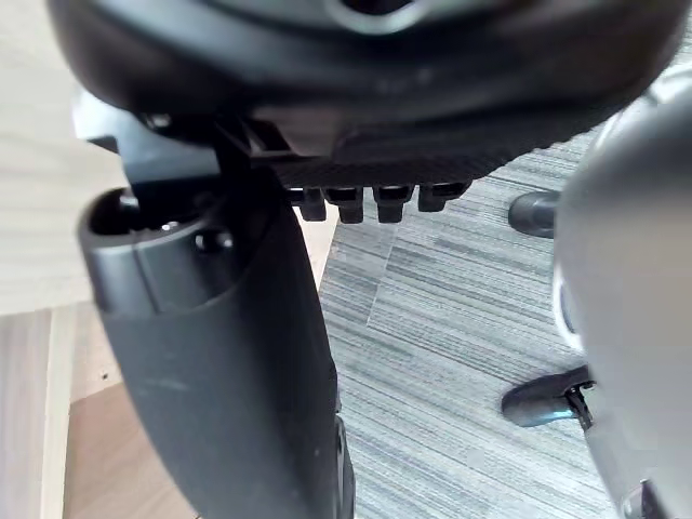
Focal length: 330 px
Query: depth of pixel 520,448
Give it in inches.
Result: 22.2 inches
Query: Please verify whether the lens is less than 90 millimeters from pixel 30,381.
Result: No
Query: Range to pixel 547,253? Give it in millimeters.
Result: 519 millimeters
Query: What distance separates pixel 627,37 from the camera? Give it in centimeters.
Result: 4.4 centimeters
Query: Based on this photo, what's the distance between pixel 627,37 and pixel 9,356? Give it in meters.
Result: 0.346 meters
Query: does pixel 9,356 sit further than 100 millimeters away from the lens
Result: Yes
